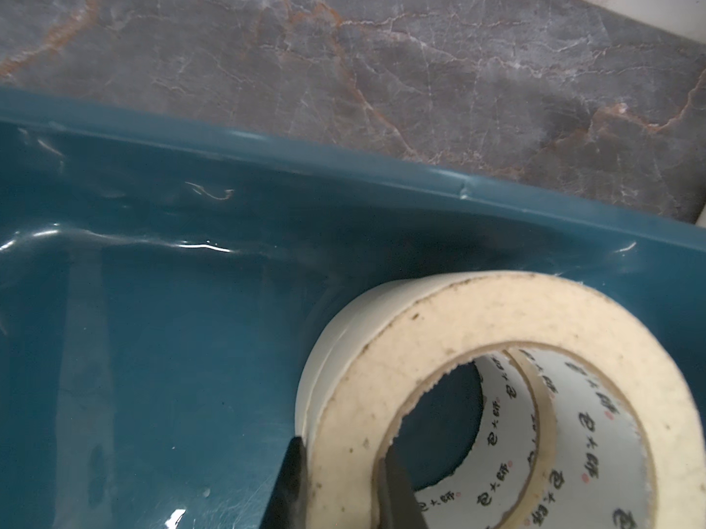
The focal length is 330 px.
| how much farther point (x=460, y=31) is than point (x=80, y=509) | 4.6 cm |
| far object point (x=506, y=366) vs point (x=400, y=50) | point (x=400, y=50) |
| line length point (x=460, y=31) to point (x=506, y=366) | 15.8 cm |
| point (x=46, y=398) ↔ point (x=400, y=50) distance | 21.2 cm |
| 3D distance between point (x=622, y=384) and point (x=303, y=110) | 15.1 cm |
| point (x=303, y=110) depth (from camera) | 15.4 cm |
